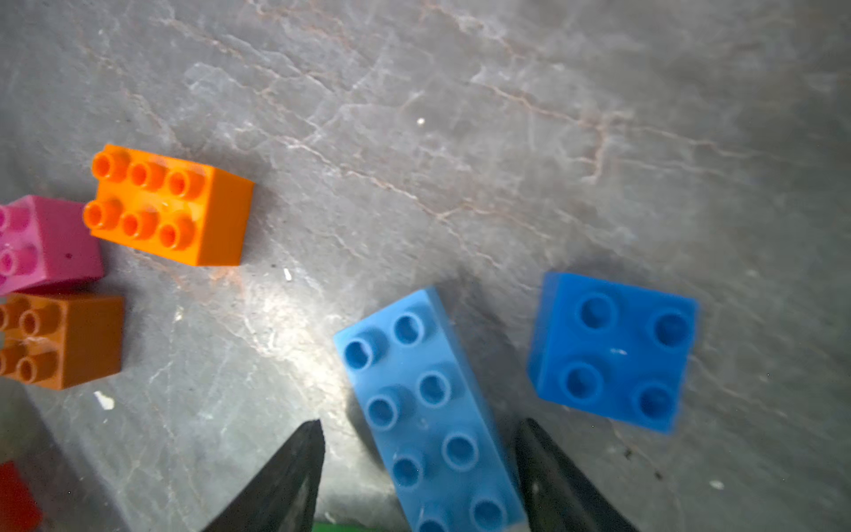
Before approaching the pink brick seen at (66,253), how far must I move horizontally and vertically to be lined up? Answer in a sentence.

Centering the claw on the pink brick seen at (66,253) means moving it 0.144 m left and 0.038 m up.

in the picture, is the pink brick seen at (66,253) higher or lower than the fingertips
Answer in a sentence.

In the picture, the pink brick seen at (66,253) appears higher than the fingertips.

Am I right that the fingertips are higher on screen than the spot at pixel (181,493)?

Yep.

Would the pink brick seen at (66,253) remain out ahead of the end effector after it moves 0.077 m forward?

Nope.

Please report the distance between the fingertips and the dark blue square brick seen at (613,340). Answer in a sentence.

The Euclidean distance from the gripper fingertips to the dark blue square brick seen at (613,340) is 0.062 m.

